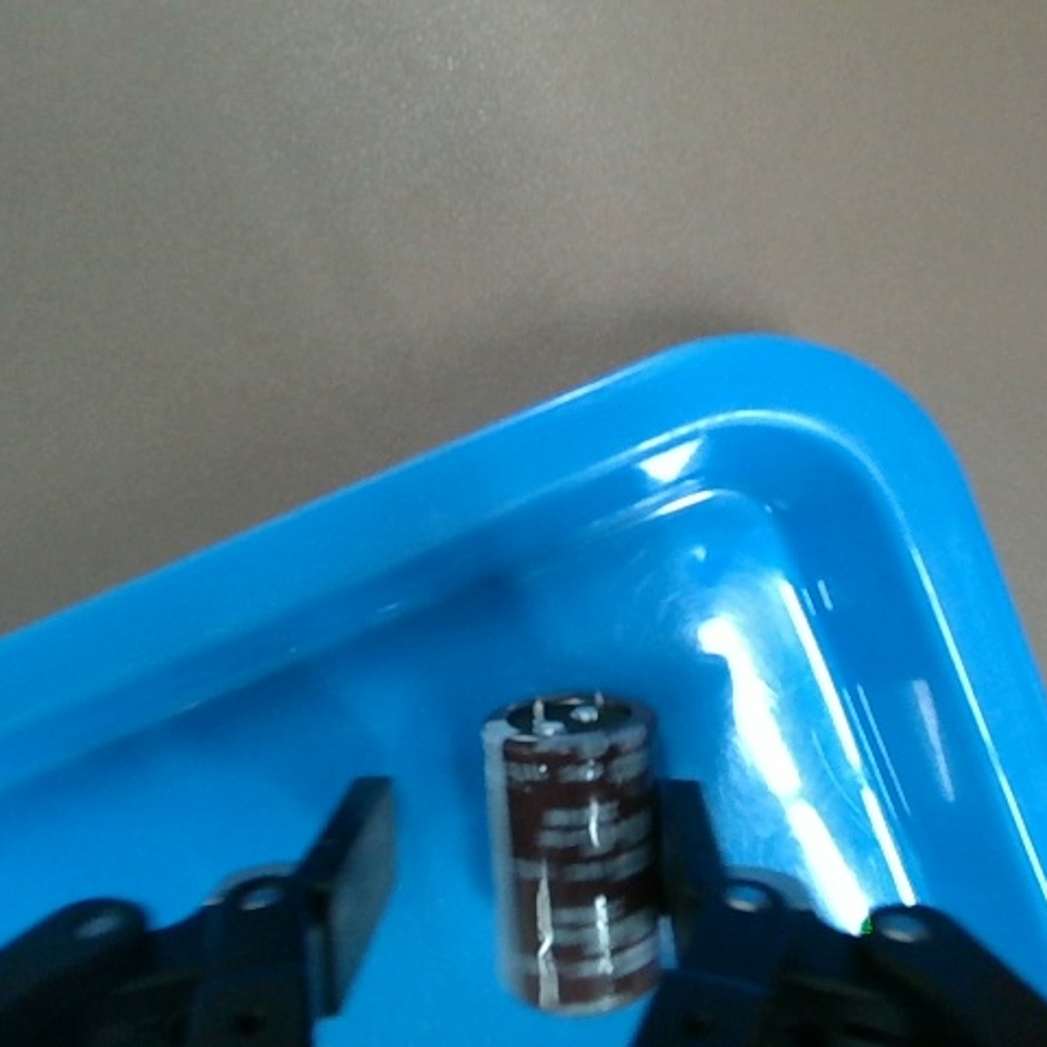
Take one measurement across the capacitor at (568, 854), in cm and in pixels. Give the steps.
True size: about 2.7 cm
Opposite edges: (495, 861), (660, 847)
Size in the image = sqrt((660 - 495)^2 + (861 - 847)^2) = 166 px
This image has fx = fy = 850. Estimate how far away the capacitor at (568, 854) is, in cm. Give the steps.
Depth = focal length * true size / size in the image = 850 * 2.7 / 166 = 13.8 cm
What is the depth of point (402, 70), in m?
0.151
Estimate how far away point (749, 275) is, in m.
0.157
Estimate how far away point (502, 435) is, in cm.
12.6
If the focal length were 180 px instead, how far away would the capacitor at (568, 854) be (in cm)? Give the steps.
Depth = focal length * true size / size in the image = 180 * 2.7 / 166 = 2.9 cm
